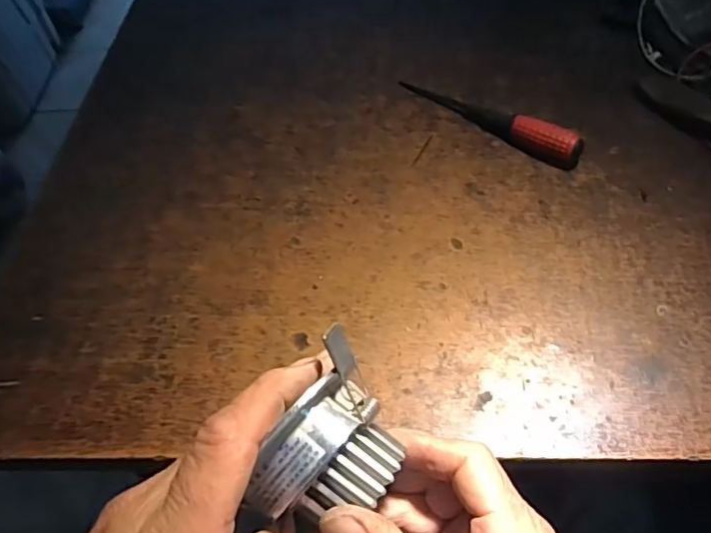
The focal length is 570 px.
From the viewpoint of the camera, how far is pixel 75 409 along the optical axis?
0.36 metres

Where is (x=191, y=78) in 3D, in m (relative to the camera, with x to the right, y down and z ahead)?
(-0.141, -0.167, 0.544)

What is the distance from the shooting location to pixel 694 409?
312 millimetres

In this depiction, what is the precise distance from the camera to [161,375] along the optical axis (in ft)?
1.21

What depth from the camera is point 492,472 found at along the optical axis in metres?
0.24

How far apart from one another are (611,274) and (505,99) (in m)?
0.20

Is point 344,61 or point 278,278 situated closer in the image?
point 278,278

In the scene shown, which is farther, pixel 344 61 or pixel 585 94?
pixel 344 61

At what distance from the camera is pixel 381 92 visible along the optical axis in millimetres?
505

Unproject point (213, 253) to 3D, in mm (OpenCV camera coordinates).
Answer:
(-96, -9, 419)

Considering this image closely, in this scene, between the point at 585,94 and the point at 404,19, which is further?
the point at 404,19

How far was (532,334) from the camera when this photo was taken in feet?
1.16

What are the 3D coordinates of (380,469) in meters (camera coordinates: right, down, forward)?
(0.011, 0.083, 0.230)

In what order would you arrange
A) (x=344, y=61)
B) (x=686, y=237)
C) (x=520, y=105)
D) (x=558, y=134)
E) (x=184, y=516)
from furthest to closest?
(x=344, y=61) > (x=520, y=105) > (x=558, y=134) > (x=686, y=237) > (x=184, y=516)

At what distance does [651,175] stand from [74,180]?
17.61 inches

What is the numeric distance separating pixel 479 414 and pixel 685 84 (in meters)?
0.35

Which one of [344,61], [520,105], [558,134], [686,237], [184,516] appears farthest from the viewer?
[344,61]

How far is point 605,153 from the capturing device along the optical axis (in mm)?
439

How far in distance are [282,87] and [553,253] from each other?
283mm

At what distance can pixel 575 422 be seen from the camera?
1.038 ft

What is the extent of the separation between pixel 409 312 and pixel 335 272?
6.1 centimetres

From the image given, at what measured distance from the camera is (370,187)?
440 mm

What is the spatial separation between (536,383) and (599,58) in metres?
0.34
